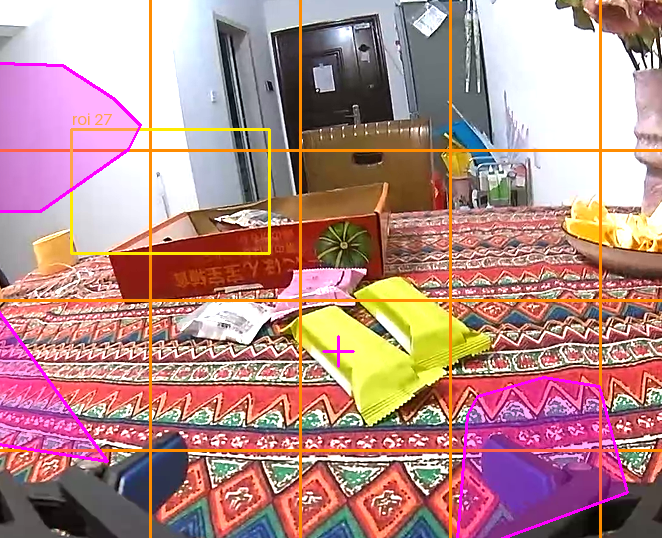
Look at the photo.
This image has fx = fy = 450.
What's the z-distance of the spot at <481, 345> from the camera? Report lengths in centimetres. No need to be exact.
29 cm
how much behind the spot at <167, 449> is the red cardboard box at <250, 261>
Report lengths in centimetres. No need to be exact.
38 cm
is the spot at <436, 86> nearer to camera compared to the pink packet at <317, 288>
No
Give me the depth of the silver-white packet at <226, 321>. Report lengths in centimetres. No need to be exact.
38 cm
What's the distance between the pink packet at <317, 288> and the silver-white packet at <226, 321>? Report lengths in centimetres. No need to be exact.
9 cm
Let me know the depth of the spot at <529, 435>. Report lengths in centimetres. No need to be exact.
21 cm
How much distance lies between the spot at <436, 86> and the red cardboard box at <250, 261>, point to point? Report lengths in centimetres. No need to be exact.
285 cm
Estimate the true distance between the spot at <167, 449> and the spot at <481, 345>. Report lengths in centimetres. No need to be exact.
23 cm
